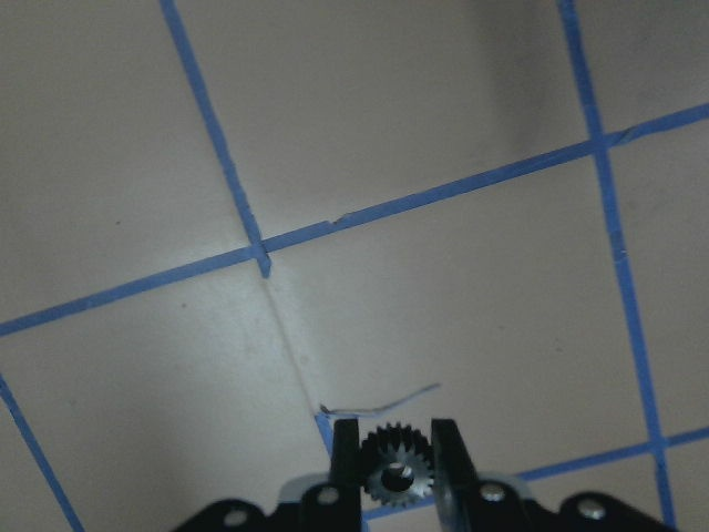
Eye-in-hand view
viewer distance to pixel x=523, y=264: 37.2 centimeters
3D distance between pixel x=521, y=302 and pixel x=401, y=287: 8.9 centimeters
depth reading for pixel x=237, y=95: 34.8 centimeters
camera depth of pixel x=521, y=302: 37.9 centimeters
true distance pixel x=523, y=264 to pixel x=237, y=95: 23.2 centimeters
distance from camera to pixel x=484, y=91: 34.2 centimeters
pixel x=523, y=382 range from camera: 39.6 centimeters
pixel x=401, y=287 range from camera: 38.0 centimeters
